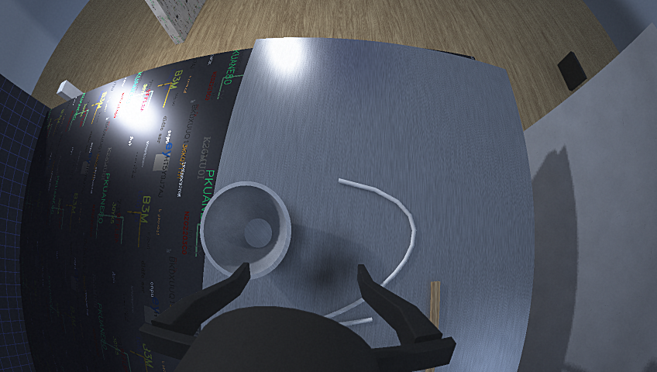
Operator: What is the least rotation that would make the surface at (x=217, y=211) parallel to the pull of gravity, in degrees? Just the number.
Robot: 22
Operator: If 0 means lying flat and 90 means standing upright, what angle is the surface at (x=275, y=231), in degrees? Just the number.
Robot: 53
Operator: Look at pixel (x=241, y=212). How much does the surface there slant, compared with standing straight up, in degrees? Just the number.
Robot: 34
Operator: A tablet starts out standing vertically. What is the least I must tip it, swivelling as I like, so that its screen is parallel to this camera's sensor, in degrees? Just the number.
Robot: 76
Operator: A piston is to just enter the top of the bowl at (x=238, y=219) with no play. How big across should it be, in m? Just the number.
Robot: 0.079
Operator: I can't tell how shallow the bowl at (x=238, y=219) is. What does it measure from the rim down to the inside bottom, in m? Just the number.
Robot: 0.044
